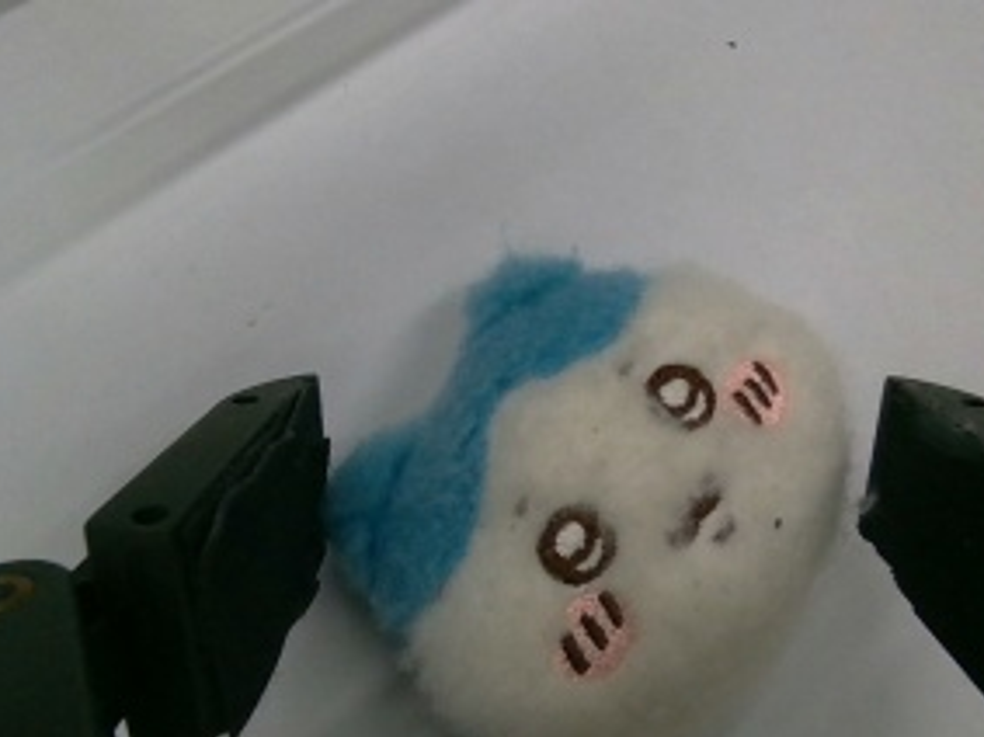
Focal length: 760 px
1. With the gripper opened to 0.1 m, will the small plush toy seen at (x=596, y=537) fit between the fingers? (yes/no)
Yes
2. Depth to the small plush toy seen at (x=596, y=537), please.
Approx. 8.3 cm
